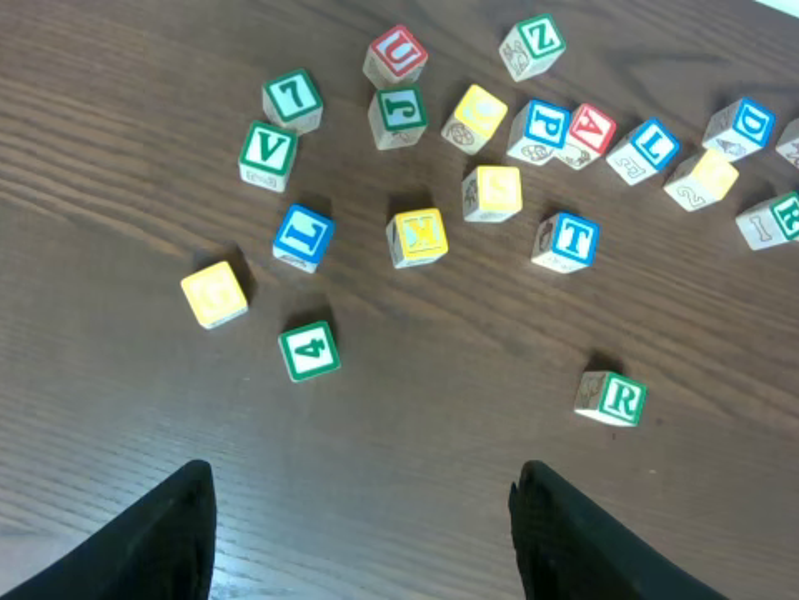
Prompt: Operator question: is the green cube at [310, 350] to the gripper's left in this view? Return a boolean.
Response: true

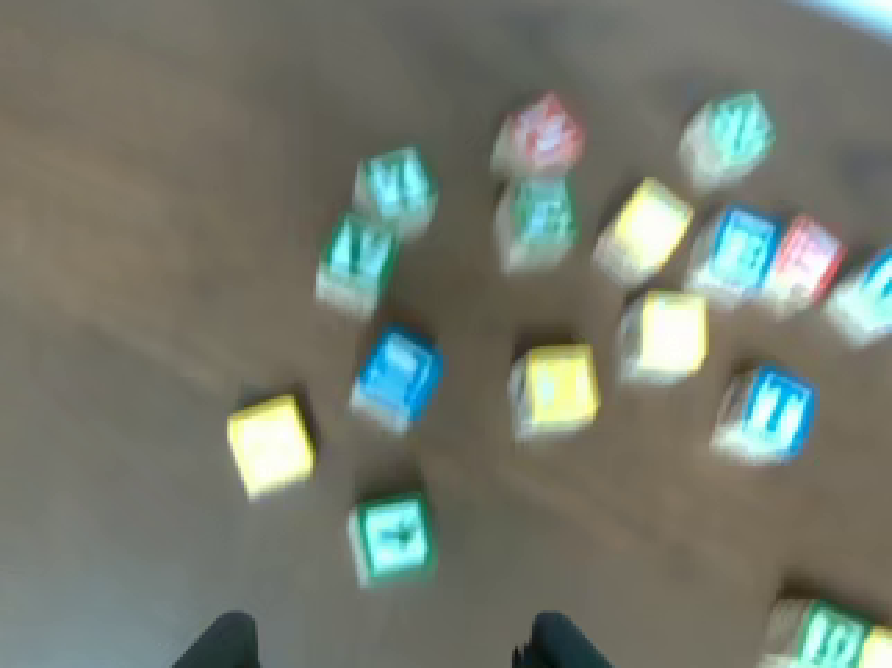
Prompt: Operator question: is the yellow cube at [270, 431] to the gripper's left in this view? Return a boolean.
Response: true

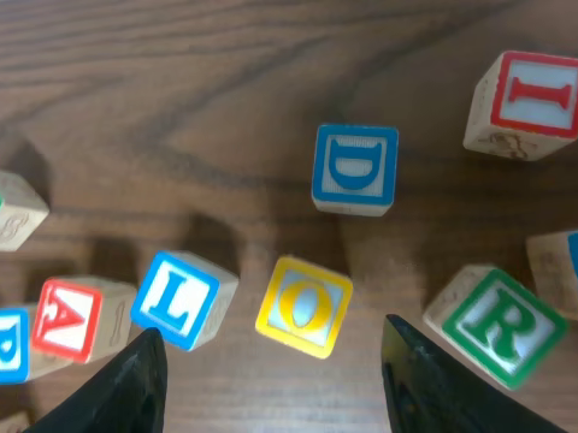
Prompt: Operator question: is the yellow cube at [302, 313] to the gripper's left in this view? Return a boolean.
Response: false

